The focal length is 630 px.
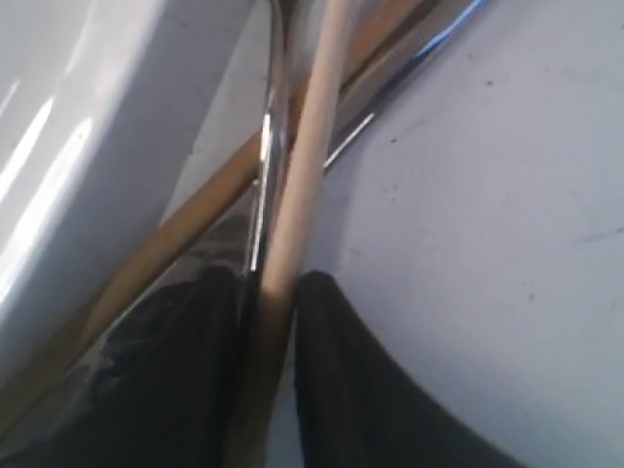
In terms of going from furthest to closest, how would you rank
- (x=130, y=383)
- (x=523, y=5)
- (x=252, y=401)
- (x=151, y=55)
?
1. (x=523, y=5)
2. (x=151, y=55)
3. (x=252, y=401)
4. (x=130, y=383)

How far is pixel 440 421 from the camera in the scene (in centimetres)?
8.3

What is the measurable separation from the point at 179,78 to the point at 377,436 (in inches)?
3.62

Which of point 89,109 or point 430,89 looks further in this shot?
point 430,89

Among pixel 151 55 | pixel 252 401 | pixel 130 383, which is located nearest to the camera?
pixel 130 383

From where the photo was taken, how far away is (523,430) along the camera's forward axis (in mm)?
135

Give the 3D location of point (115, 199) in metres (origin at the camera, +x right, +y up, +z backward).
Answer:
(-0.041, 0.007, -0.130)

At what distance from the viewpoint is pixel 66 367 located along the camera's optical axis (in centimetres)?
11.7

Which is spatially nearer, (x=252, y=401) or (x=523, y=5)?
(x=252, y=401)

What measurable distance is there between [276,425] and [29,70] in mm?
89

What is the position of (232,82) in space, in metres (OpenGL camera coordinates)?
(-0.018, 0.035, -0.140)

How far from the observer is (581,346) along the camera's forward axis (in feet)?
0.462

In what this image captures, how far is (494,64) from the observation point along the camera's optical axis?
0.151 m

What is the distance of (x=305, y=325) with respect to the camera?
0.113 meters

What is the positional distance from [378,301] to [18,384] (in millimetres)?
72

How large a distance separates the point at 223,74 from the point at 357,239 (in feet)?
0.158

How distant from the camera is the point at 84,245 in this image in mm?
126

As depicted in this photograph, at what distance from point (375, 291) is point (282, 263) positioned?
29 mm

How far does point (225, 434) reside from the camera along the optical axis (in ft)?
0.346

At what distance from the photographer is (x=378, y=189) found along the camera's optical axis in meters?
0.140

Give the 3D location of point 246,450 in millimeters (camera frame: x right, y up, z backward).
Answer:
(-11, -37, -110)

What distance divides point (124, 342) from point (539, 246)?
0.091 m
